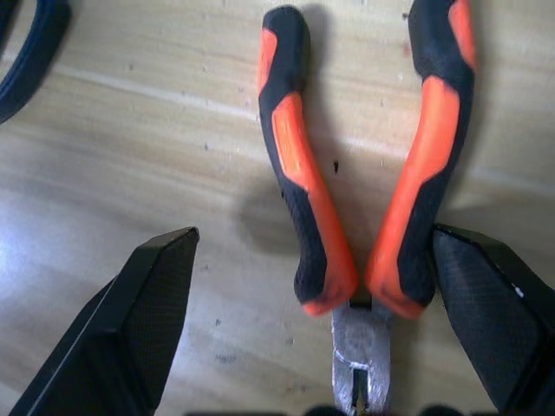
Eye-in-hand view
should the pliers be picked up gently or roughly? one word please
gently
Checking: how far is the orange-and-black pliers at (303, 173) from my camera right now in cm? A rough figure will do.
The depth of the orange-and-black pliers at (303, 173) is 10 centimeters.
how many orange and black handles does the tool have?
it has two handles.
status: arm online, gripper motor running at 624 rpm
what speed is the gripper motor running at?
it's at 624 rpm
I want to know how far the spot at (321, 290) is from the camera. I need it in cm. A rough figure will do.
The z-distance from the camera to the spot at (321, 290) is 10 centimeters.
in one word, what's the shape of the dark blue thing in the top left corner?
curved
